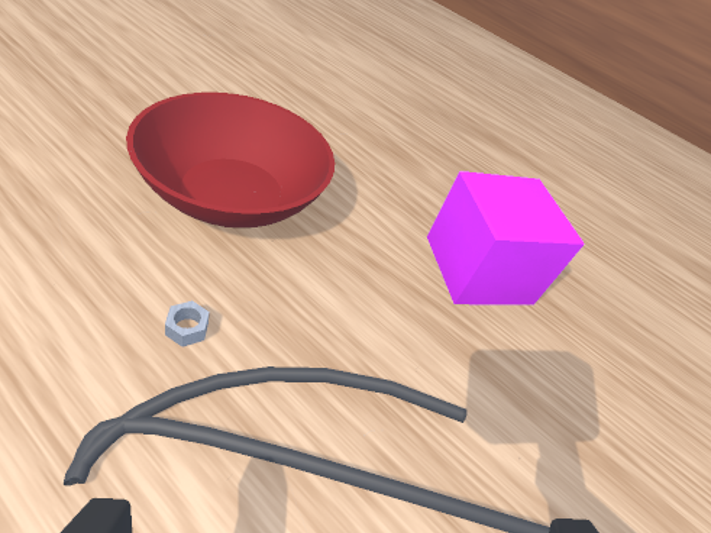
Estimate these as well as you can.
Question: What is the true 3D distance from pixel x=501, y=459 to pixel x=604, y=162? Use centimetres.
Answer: approx. 32.1cm

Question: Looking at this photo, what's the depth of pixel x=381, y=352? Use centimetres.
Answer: approx. 22.5cm

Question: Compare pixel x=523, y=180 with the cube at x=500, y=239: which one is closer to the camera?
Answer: the cube at x=500, y=239

